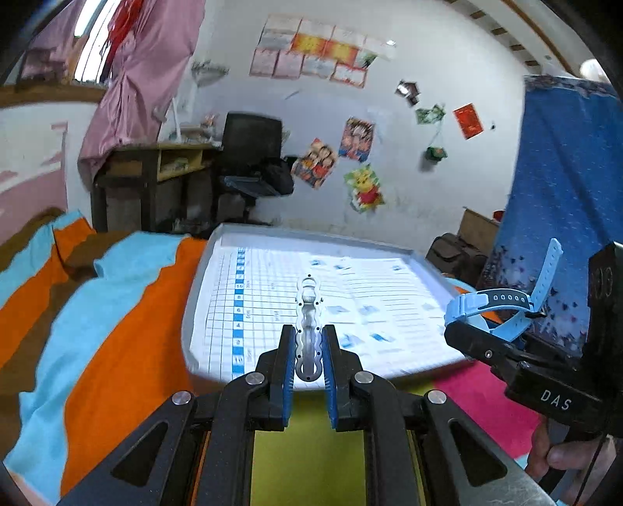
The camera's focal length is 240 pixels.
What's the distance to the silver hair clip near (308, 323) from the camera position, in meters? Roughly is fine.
Close to 0.11 m.
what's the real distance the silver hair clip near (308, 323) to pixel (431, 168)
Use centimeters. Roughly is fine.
Roughly 231 cm in a straight line.
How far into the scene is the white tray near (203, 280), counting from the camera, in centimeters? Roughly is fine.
Looks like 23 cm.
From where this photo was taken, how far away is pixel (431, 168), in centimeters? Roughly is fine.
Somewhere near 186 cm.
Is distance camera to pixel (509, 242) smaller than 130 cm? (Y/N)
Y
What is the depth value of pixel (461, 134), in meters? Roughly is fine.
Its depth is about 1.69 m.
